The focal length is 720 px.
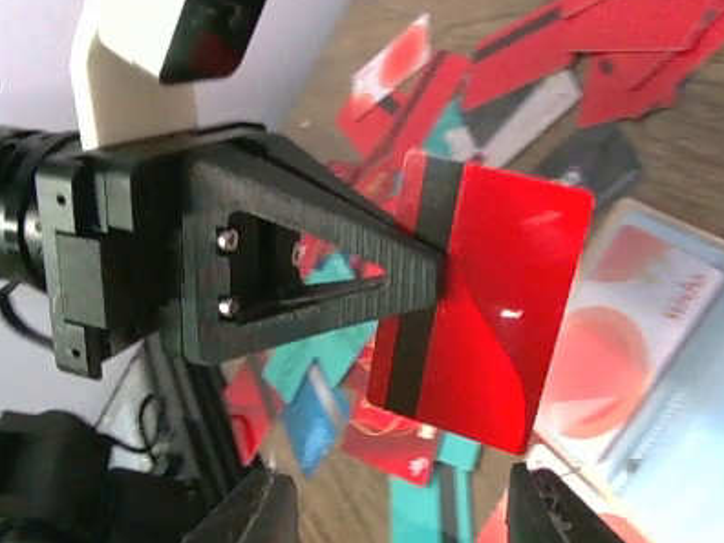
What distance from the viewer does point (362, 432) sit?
15.82 inches

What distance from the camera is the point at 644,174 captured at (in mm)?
307

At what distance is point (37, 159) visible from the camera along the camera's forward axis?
23.5 centimetres

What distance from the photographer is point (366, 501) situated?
38.0 centimetres

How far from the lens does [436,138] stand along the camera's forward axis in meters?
0.454

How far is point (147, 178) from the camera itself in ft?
0.635

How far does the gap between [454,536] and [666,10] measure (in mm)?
263

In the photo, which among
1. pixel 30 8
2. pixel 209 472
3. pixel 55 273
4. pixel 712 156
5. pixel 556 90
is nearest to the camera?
pixel 55 273

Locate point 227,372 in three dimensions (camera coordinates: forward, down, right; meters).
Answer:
(0.579, 0.080, -0.107)

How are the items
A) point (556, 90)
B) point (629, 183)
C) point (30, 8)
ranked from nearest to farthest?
1. point (629, 183)
2. point (556, 90)
3. point (30, 8)

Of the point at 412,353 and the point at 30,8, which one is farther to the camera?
the point at 30,8

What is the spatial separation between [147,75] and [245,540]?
0.177 m

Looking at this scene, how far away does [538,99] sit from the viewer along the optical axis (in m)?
0.383

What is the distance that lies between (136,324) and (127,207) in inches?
1.65

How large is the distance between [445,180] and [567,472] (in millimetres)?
144

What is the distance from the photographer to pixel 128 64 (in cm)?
21.2

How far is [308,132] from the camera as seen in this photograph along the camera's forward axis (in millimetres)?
629

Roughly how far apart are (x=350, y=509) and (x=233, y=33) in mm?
266

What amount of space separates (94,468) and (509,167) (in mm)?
321

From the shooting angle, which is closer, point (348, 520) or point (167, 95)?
point (167, 95)

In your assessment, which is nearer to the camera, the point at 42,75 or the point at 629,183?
the point at 629,183

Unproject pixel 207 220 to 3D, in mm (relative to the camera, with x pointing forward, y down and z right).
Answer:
(208, -15, -44)

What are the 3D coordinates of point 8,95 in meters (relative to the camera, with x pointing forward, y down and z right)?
(0.650, -0.159, -0.320)
